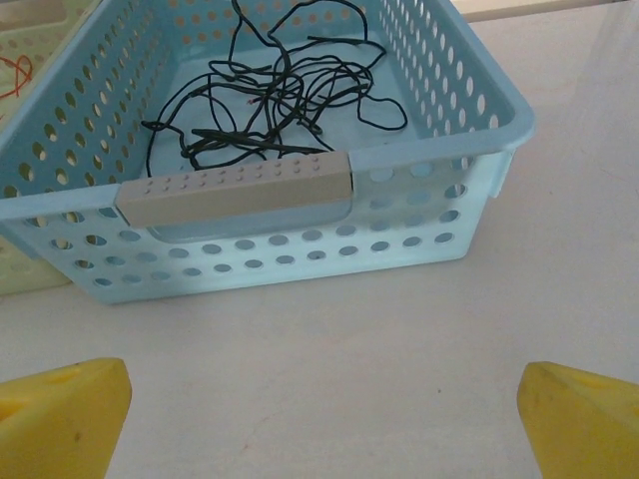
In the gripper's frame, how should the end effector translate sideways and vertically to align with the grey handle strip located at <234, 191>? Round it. Shift 1 in left and 1 in up.
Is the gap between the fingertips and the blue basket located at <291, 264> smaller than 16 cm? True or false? True
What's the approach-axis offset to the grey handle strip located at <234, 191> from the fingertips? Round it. About 2 in along the axis.
